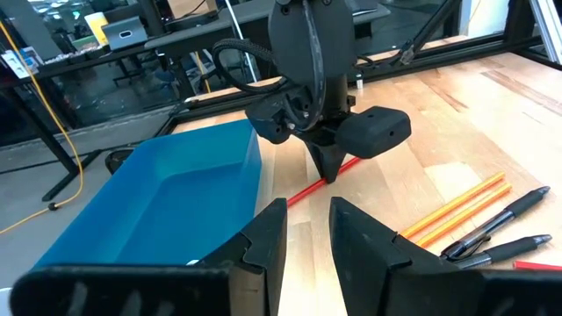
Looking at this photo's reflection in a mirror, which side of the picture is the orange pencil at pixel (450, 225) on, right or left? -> Left
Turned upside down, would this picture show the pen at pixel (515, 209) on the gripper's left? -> Yes
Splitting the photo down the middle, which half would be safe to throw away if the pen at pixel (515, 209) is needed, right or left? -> Left
